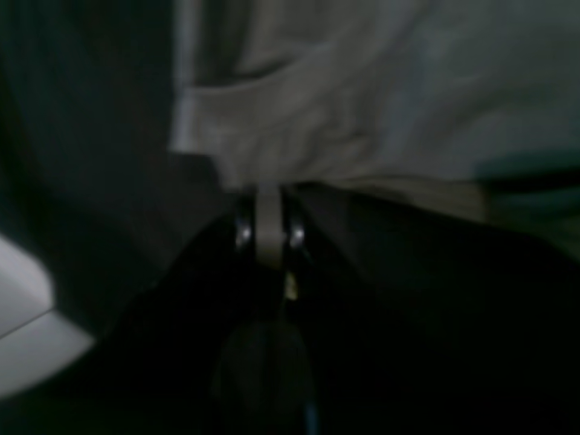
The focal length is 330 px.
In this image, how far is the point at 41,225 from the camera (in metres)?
0.325

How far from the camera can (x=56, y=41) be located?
9.61 inches

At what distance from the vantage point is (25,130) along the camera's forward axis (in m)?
0.296

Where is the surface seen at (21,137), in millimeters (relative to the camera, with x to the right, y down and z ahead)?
(-262, -78, 300)

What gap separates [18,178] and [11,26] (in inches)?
5.57

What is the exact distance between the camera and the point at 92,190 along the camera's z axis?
0.955ft

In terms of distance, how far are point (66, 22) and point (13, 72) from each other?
96 millimetres

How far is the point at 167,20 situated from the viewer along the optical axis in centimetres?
19.2

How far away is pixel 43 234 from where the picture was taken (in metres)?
0.328

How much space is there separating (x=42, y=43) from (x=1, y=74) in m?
0.073

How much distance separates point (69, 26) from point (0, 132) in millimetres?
155

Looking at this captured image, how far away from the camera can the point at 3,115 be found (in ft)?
0.977

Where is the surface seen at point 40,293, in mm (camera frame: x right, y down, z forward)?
(-282, 86, 348)

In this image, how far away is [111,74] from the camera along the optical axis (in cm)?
23.1

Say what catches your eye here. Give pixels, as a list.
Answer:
- T-shirt [386,91]
